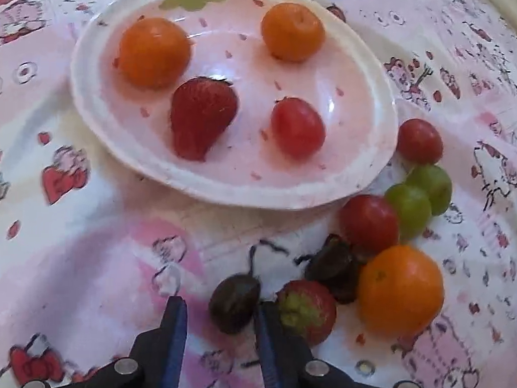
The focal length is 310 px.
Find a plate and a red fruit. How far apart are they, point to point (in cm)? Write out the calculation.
Plate: pixel (218, 9), depth ≈ 18.9 cm
Red fruit: pixel (202, 104), depth ≈ 13.9 cm
Offset in the image plane ≈ 10.7 cm
Depth offset = 18.9 - 13.9 = 5.0 cm
Distance = √(offset in the image plane² + depth offset²) = √(10.7² + 5.0²) = 11.8 cm
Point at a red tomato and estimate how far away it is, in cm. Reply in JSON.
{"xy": [297, 127], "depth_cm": 14.9}
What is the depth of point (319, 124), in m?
0.151
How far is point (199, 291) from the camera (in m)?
0.133
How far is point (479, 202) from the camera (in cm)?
17.0
